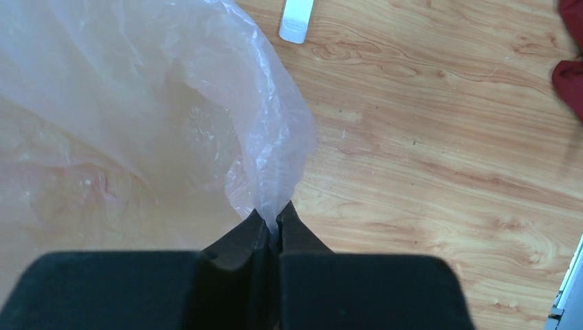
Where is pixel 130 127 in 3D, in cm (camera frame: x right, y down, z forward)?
(-19.2, -4.4, 35.7)

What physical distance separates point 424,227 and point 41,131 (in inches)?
19.63

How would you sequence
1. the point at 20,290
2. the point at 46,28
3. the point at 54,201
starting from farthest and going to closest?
the point at 54,201 → the point at 46,28 → the point at 20,290

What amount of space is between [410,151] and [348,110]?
97 mm

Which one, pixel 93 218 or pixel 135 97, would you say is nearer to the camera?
pixel 135 97

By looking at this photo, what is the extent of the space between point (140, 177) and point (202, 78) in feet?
0.484

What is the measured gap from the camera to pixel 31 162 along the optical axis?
1.176ft

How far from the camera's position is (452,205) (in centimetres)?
39.1

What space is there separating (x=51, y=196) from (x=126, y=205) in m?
0.094

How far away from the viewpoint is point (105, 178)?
1.208ft

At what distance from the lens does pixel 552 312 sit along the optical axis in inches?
16.91

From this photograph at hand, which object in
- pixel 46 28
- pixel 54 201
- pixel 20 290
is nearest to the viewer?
pixel 20 290

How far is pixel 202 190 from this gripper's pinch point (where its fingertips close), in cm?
24.5

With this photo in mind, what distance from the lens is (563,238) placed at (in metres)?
0.405

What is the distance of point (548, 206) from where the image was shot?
0.396 meters

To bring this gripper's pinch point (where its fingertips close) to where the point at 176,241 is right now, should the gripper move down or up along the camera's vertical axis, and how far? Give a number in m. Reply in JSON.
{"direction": "down", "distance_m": 0.083}

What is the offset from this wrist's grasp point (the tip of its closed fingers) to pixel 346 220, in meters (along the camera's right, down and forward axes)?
(0.082, 0.056, 0.241)

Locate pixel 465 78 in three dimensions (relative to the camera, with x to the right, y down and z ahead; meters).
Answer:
(0.218, -0.105, 0.362)

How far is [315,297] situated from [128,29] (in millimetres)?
393

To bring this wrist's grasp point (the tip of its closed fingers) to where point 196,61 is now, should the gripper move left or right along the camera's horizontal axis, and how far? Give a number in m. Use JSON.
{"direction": "left", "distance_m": 0.098}

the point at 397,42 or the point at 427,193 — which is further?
the point at 427,193

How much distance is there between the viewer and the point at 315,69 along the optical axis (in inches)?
13.96

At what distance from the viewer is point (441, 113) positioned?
369 mm

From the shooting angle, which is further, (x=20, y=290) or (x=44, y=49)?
(x=44, y=49)

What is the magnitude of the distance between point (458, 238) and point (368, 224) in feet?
0.416

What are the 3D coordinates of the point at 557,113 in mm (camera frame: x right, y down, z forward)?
(343, -63, 374)

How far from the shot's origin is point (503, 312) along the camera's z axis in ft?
1.388
